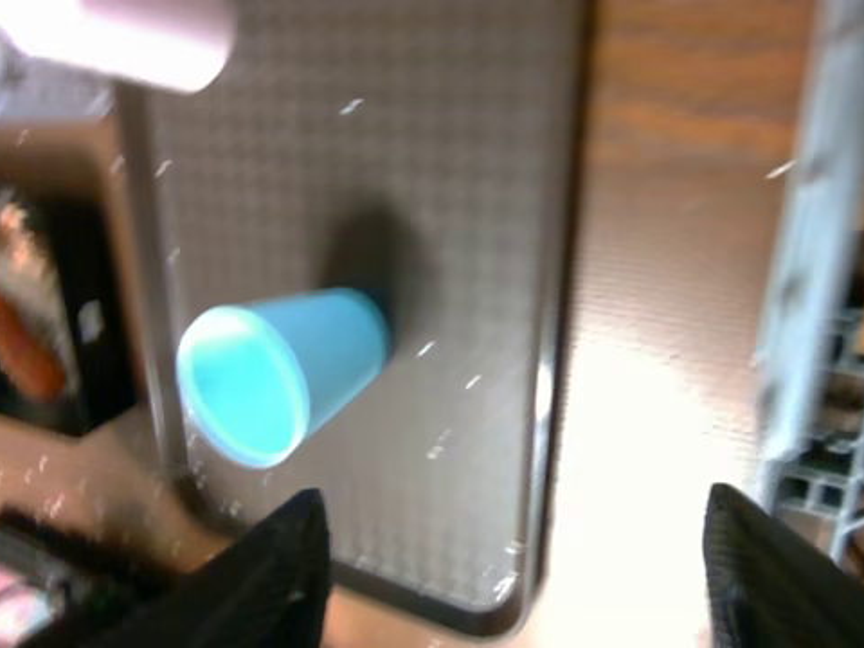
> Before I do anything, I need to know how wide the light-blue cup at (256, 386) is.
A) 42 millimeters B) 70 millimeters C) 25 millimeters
B
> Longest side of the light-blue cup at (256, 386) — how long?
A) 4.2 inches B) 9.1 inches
A
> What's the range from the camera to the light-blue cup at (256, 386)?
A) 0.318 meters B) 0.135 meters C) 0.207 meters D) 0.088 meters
A
